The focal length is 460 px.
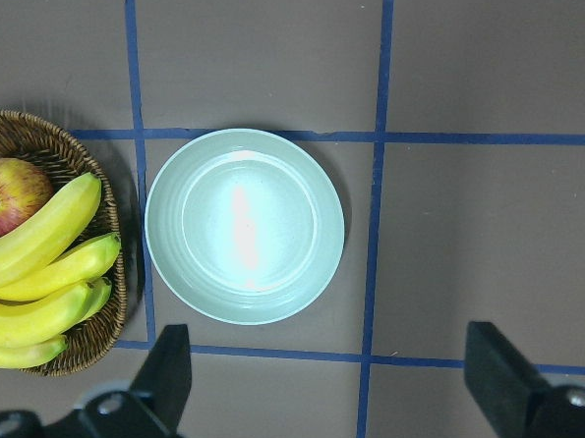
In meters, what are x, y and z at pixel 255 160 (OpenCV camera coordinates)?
(-0.036, -0.057, 0.448)

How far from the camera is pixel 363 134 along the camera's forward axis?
1.447ft

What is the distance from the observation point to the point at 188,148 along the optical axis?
43.7cm

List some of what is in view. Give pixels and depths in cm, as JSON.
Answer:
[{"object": "basket", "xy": [66, 150], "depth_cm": 45.1}]

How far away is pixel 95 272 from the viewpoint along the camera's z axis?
43.4cm

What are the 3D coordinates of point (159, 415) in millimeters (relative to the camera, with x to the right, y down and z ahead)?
(-32, 48, 111)

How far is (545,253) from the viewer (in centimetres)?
45.0

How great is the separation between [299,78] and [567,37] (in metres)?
0.240

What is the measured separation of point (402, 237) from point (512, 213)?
0.350 feet

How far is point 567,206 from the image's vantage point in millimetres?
438

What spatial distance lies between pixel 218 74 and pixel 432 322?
33.1 centimetres

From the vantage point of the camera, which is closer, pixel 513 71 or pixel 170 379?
pixel 170 379

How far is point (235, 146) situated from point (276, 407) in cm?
29.7

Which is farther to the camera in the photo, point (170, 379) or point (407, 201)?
point (407, 201)

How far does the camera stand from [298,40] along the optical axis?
1.403 feet

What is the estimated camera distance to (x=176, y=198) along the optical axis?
46.0 cm

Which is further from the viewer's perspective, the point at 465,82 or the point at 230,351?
the point at 230,351

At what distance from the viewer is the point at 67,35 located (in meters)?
0.448
